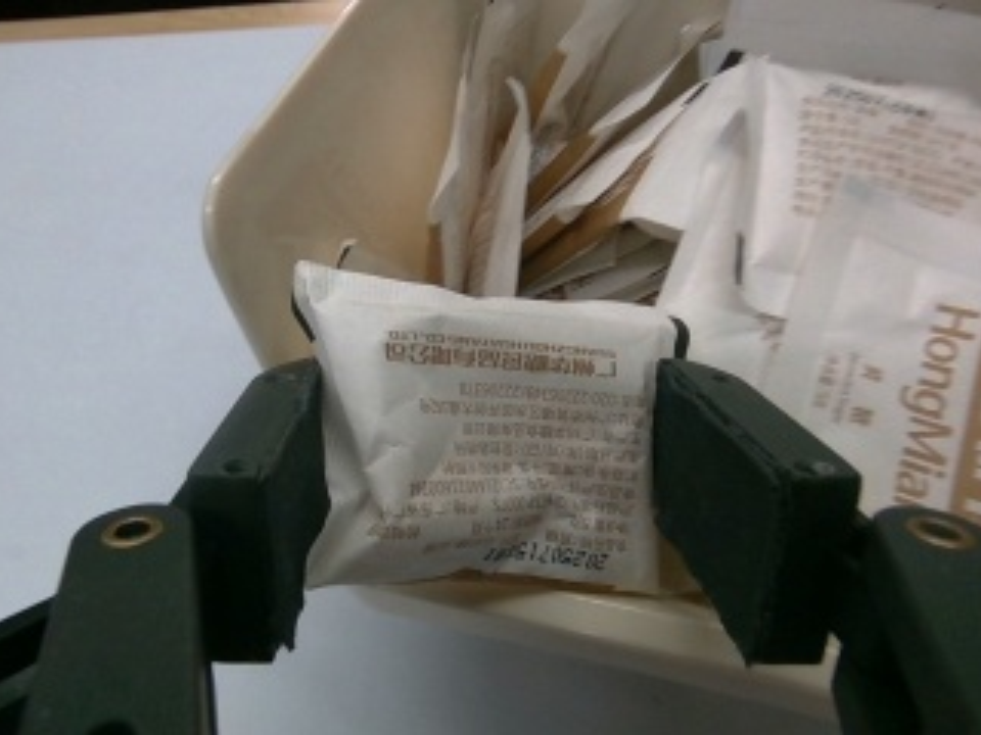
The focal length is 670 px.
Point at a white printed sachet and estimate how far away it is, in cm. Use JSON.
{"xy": [488, 390], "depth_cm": 8.7}
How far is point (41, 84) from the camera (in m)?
0.43
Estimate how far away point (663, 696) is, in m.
0.14
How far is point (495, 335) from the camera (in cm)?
8.6
